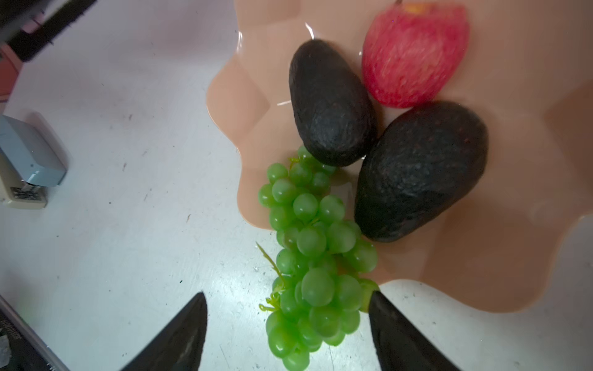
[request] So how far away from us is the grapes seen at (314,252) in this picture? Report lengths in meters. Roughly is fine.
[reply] 0.13 m
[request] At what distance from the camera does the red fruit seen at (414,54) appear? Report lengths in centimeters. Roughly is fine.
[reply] 11 cm
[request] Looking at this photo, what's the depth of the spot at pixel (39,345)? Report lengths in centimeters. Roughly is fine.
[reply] 27 cm
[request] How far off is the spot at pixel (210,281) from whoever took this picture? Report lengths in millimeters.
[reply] 215 mm
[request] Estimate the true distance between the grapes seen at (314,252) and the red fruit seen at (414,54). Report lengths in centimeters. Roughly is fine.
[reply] 12 cm
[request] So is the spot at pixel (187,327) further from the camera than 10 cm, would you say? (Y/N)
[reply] N
